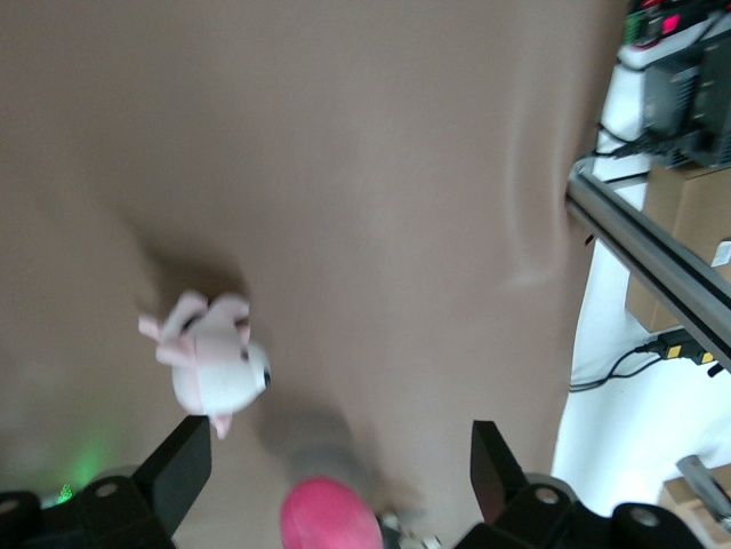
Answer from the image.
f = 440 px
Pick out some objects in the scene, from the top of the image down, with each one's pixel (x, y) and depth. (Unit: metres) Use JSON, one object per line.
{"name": "cardboard box", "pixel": [692, 203], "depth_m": 0.535}
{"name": "metal pole", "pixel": [699, 297], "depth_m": 0.368}
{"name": "black power supply", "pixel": [675, 343], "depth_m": 0.813}
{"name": "black power adapter", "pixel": [675, 343], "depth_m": 0.813}
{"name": "white plush toy", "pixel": [217, 372], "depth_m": 0.494}

